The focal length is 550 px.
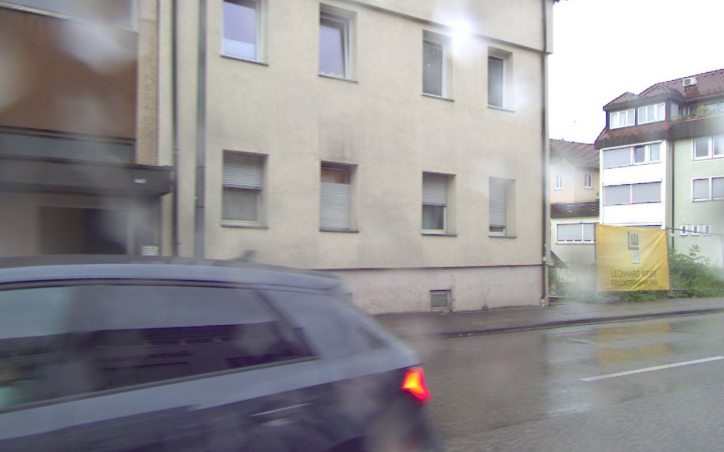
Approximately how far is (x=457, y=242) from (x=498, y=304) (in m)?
1.86

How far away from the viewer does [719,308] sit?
44.7 ft

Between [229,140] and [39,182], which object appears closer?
[39,182]

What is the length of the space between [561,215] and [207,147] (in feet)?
136

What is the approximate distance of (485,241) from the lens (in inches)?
501

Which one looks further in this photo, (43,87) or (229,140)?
(229,140)

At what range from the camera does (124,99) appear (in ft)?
30.1

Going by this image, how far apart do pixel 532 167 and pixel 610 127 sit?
111 feet

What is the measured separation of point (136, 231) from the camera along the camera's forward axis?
9089 millimetres

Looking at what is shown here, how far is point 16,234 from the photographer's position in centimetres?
840

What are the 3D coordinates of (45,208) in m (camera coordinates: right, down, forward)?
(-4.90, -0.27, 8.62)

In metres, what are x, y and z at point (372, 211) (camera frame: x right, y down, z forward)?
(0.21, -0.28, 11.19)

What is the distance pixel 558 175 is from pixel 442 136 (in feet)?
158

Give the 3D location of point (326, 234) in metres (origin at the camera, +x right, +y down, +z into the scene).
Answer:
(-0.69, 0.16, 10.67)

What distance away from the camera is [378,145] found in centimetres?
1132

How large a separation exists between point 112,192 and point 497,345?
880cm

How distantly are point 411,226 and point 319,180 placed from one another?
2182 millimetres

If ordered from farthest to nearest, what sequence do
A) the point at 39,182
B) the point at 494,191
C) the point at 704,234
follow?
1. the point at 704,234
2. the point at 494,191
3. the point at 39,182

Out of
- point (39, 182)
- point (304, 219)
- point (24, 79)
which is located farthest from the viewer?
point (304, 219)

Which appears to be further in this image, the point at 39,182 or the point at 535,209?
the point at 535,209

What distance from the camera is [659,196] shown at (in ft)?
129

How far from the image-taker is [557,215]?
4665cm

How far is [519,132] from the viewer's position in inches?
526
